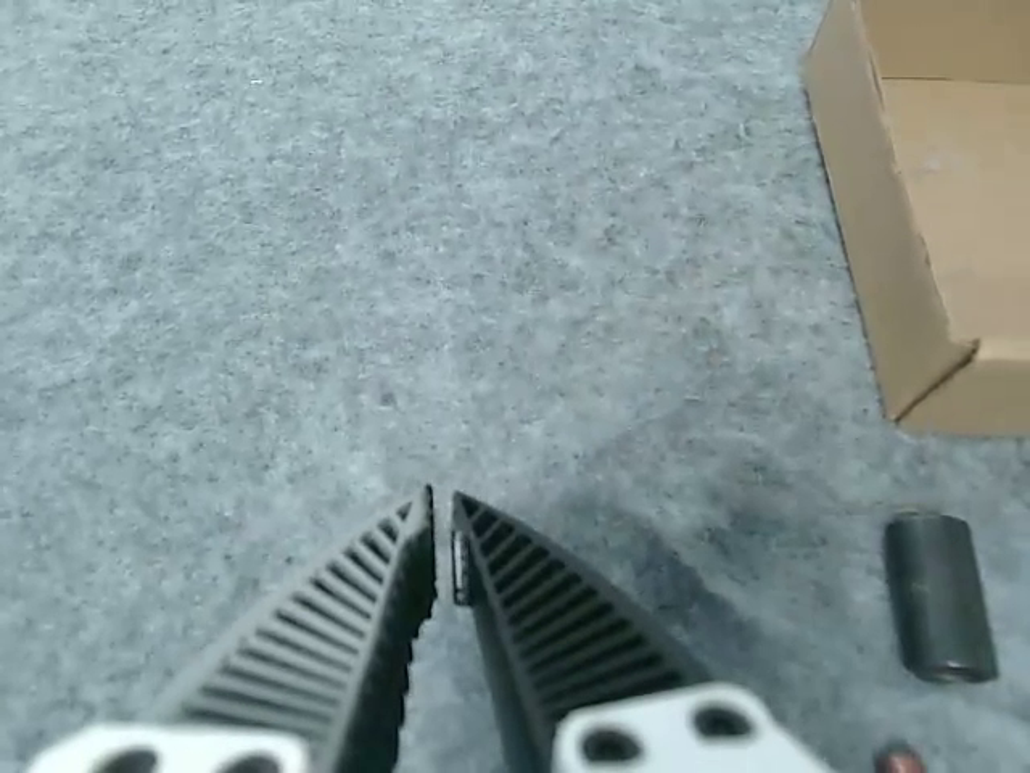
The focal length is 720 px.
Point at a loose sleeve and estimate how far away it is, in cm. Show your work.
Position in the image: (939, 596)
Edges: (921, 512), (953, 681)
Size in pixels = sqrt((953 - 921)^2 + (681 - 512)^2) = 172 px
Actual size: about 3.8 cm
Distance from the camera = focal length * actual size / size in pixels = 720 * 3.8 / 172 = 15.9 cm
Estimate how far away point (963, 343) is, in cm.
16.2
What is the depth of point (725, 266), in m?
0.227
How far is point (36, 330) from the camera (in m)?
0.221
